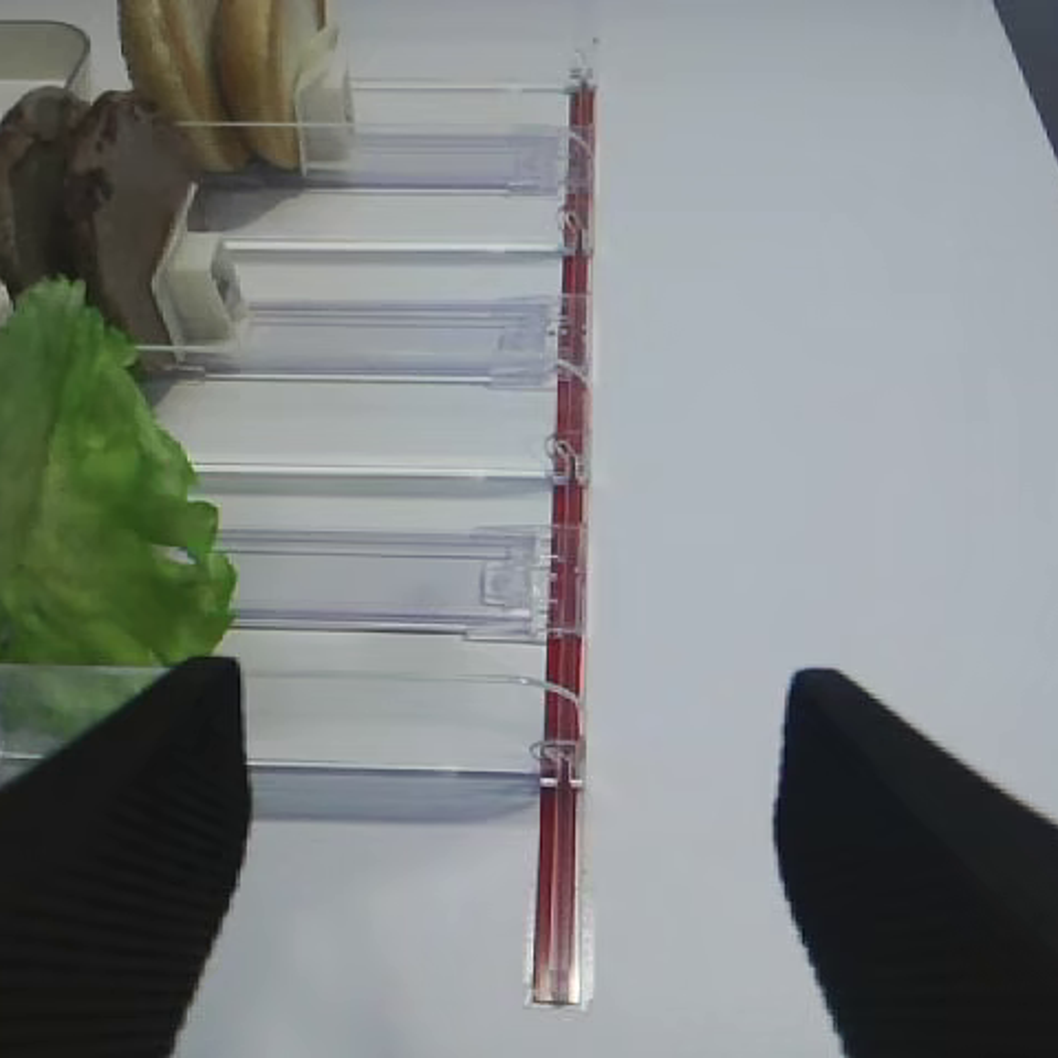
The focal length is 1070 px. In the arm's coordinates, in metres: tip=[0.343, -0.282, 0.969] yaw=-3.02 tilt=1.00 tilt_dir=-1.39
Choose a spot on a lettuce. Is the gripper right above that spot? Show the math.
Lettuce: pixel (49, 508)
Where the gripper would land: (589, 1016)
Offset right in the image: about -0.135 m
Offset up in the image: about 0.111 m
Image right, in the arm's axes = (cos(yaw), sin(yaw)) = (cos(-3.02), sin(-3.02)) = (-0.993, -0.121)
Image up, in the arm's axes = (-sin(yaw), cos(yaw)) = (0.121, -0.993)
Move = offset right * image right + offset up * image up = -0.135 * (-0.993, -0.121) + 0.111 * (0.121, -0.993) = (0.147, -0.094) m
Target = tip + move = (0.343, -0.282) + (0.147, -0.094) = (0.490, -0.376) m
Length of the move = sqrt(0.147^2 + (-0.094)^2) = 0.174 m
Lined up (within 0.02 m)? 0.174 >= 0.02, so no
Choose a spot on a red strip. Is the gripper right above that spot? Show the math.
Red strip: pixel (563, 726)
Where the gripper would land: (589, 1016)
Offset right in the image: about -0.005 m
Offset up in the image: about 0.076 m
Image right, in the arm's axes = (cos(yaw), sin(yaw)) = (cos(-3.02), sin(-3.02)) = (-0.993, -0.121)
Image up, in the arm's axes = (-sin(yaw), cos(yaw)) = (0.121, -0.993)
Move = offset right * image right + offset up * image up = -0.005 * (-0.993, -0.121) + 0.076 * (0.121, -0.993) = (0.014, -0.075) m
Target = tip + move = (0.343, -0.282) + (0.014, -0.075) = (0.357, -0.357) m
Length of the move = sqrt(0.014^2 + (-0.075)^2) = 0.076 m
Lined up (within 0.02 m)? 0.076 >= 0.02, so no
